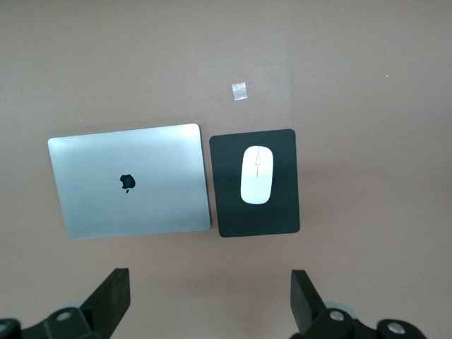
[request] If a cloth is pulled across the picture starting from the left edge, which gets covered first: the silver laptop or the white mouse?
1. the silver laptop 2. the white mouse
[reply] 1
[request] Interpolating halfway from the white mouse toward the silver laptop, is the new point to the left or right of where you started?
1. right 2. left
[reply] 2
